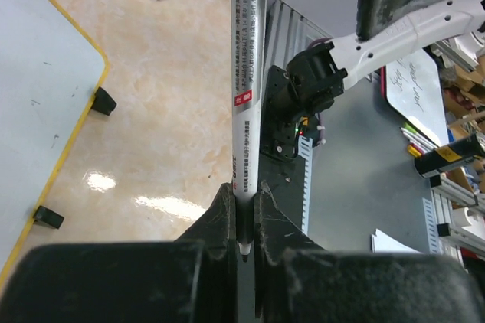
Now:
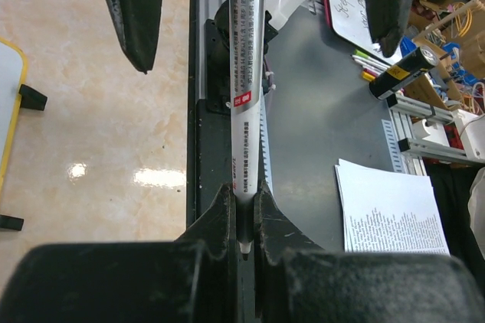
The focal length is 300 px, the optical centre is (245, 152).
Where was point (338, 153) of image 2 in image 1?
[376, 223]
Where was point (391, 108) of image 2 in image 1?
[433, 188]
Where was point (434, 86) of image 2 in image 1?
[467, 176]
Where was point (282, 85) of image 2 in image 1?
[331, 142]
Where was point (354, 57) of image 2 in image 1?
[402, 129]
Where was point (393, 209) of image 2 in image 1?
hidden
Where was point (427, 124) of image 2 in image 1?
[468, 213]
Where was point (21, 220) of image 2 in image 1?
[62, 218]
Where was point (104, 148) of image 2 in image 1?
[154, 164]
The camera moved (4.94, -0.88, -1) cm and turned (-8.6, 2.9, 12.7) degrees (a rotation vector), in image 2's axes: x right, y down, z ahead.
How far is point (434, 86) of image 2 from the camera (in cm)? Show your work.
In image 1: (467, 176)
Lens distortion: small
Without the rotation = (467, 176) rotated by (8.6, -2.9, -12.7) degrees = (442, 85)
Parallax in x = 442 - 434 = 8 px, too small to triangulate
Depth by eye ≈ 224.4 cm
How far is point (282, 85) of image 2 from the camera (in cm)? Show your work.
In image 1: (331, 142)
Lens distortion: small
Without the rotation = (331, 142) rotated by (8.6, -2.9, -12.7) degrees = (307, 80)
Parallax in x = 307 - 282 = 25 px
Pixels from centre = 307 - 245 = 62 px
Depth = (focal length · move right - pixels from centre · move ahead) / parallax = (300 · 4.94 - 62 · (-1)) / 25 = (1482 - (-62)) / 25 = 1544 / 25 = 61.8 cm
